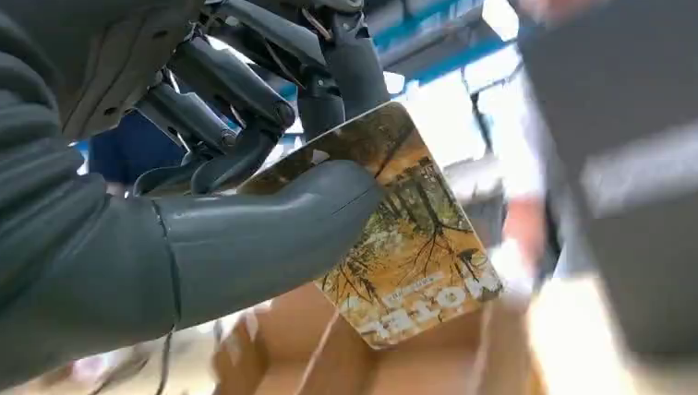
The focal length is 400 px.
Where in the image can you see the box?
[323,365]

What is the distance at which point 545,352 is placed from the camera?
0.349 metres

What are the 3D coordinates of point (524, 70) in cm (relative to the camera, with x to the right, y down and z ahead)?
(11.2, -8.1, 24.9)

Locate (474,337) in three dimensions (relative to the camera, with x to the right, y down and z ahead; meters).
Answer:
(0.077, 0.086, 0.242)

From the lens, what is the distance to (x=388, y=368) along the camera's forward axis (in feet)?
0.849

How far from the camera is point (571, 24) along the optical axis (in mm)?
233

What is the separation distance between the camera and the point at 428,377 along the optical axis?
237 mm

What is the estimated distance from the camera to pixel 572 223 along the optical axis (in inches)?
10.69

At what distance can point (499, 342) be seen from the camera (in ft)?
0.708

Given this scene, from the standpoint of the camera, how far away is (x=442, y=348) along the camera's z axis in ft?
0.825

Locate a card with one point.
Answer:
(417, 245)

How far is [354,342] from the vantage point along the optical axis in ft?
0.874
